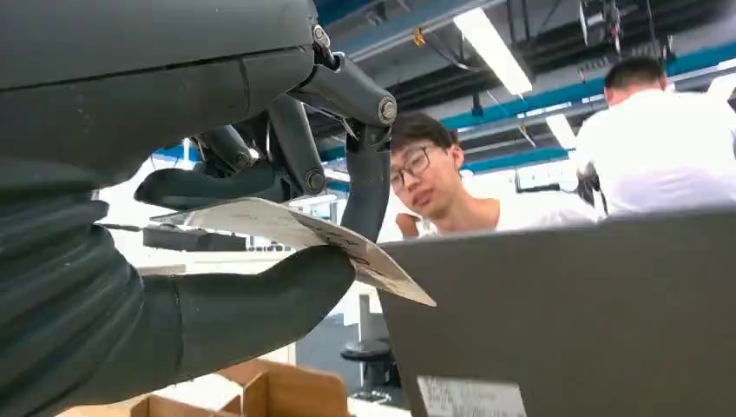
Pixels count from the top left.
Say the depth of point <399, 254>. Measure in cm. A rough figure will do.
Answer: Its depth is about 22 cm.
